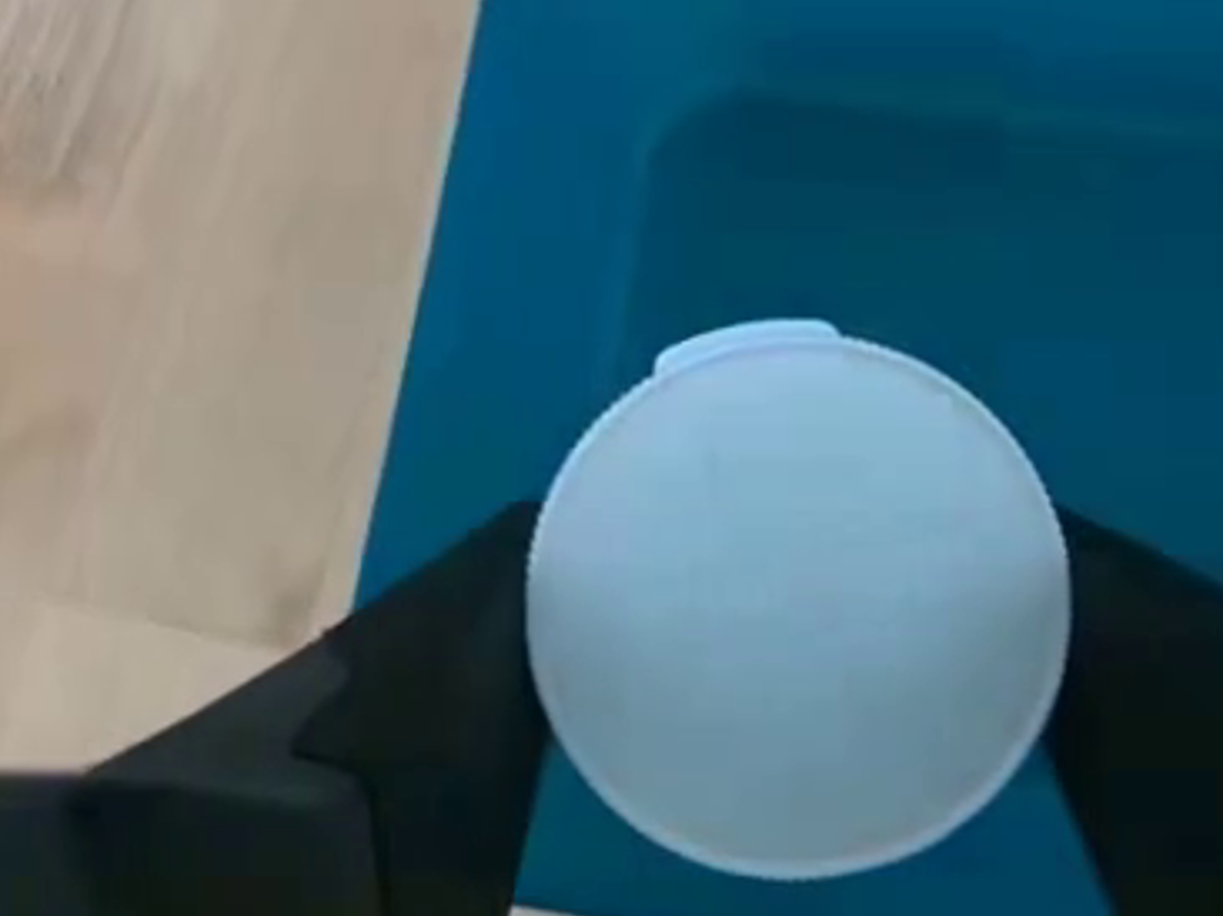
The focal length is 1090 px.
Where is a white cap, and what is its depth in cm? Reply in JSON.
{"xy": [796, 590], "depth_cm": 8.9}
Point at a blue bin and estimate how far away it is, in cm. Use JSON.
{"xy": [1197, 105], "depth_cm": 17.5}
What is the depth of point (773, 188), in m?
0.184
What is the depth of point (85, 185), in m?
0.194
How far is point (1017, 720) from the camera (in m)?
0.088
